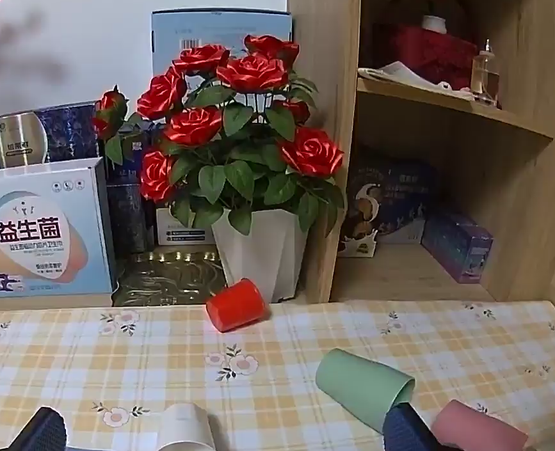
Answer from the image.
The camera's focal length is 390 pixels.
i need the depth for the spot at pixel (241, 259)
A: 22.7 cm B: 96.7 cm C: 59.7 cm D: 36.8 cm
C: 59.7 cm

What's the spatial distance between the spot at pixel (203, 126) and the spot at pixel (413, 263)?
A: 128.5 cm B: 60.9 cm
B: 60.9 cm

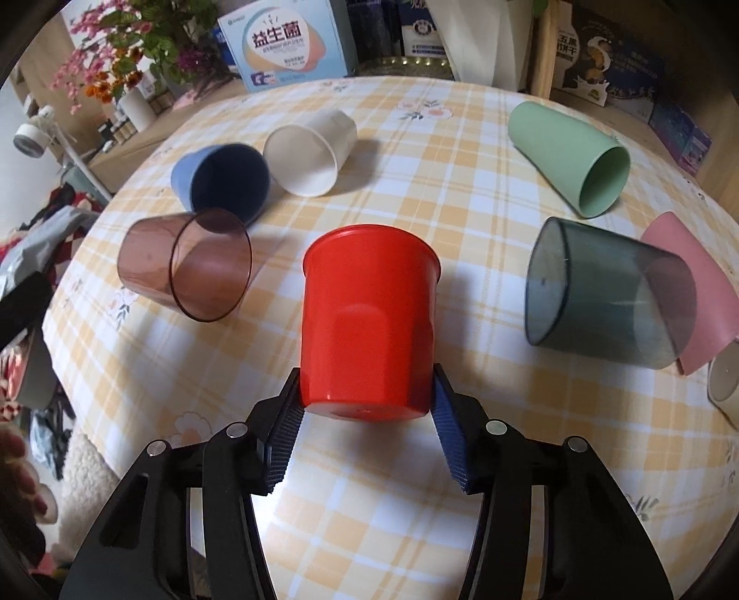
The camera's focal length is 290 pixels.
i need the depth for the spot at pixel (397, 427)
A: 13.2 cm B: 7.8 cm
A: 13.2 cm

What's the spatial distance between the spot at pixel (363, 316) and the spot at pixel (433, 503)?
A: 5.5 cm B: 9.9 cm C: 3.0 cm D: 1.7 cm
B: 9.9 cm

